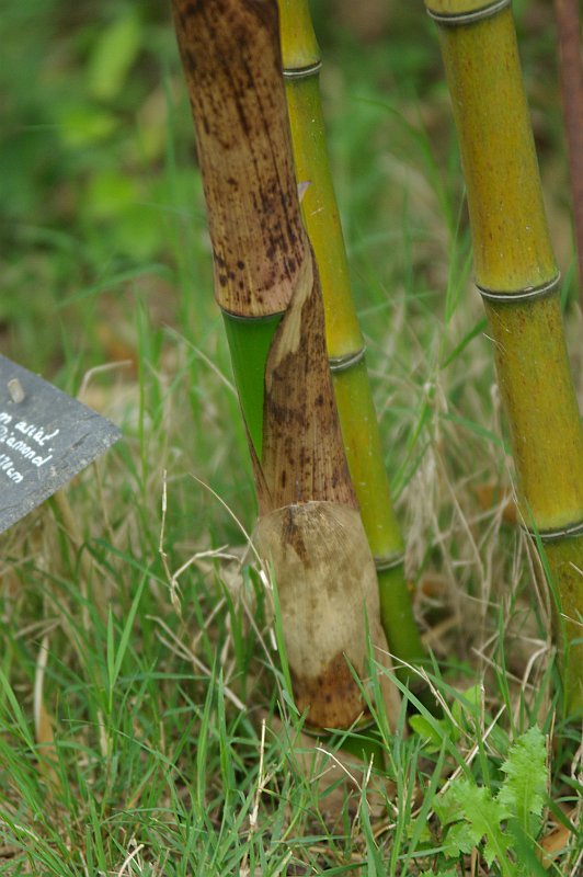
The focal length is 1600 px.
**How long is the bamboo node ring at pixel [522, 293] at its longest point?**
It comes to about 4 centimetres.

**How wide is the bamboo stalk base at pixel [327, 610] where the fingers would close on it?**
My estimate is 5 centimetres.

**How long is the bamboo stalk base at pixel [327, 610] from one end to the other?**
Around 11 centimetres long.

